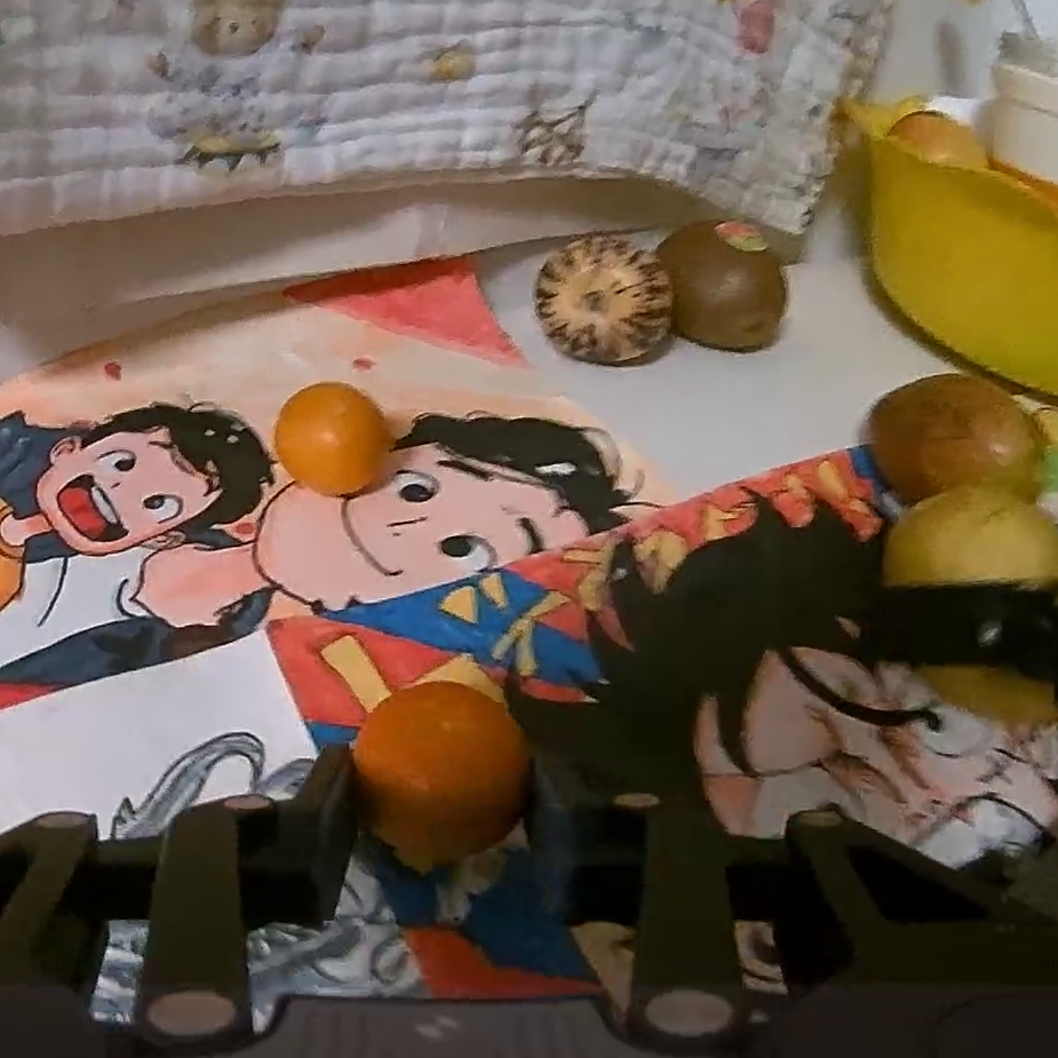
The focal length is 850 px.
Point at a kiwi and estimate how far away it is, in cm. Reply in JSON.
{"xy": [725, 284], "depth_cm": 31.5}
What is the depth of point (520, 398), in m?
0.303
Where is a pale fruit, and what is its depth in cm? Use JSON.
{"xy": [931, 141], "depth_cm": 30.0}
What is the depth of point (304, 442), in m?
0.246
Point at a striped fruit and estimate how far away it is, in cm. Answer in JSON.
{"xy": [603, 301], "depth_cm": 30.0}
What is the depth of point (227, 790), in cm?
17.8
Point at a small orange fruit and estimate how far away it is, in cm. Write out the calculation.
Location: (443, 776)
Opposite edges: (422, 684), (464, 859)
Span in pixels = √((464 - 422)² + (859 - 684)²) = 180 px
True span ≈ 3.1 cm
Distance = focal length × true span / span in pixels = 850 × 3.1 / 180 = 14.6 cm
